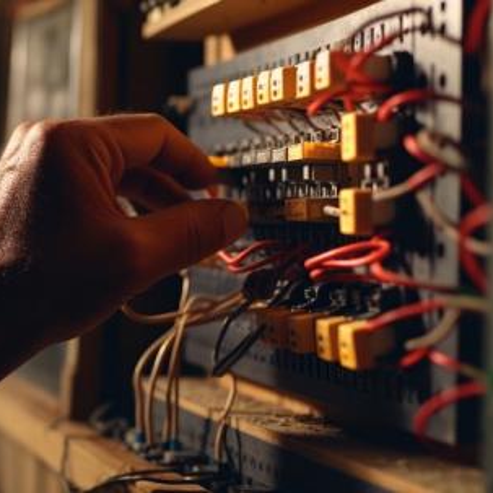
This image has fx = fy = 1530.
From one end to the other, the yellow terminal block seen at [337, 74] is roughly 4.9 cm.
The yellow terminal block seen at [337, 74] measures 1.9 cm across.
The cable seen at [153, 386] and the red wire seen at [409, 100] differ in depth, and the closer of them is the red wire.
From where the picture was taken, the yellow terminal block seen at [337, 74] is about 97.7 cm away.
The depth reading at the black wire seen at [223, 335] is 111.3 cm.
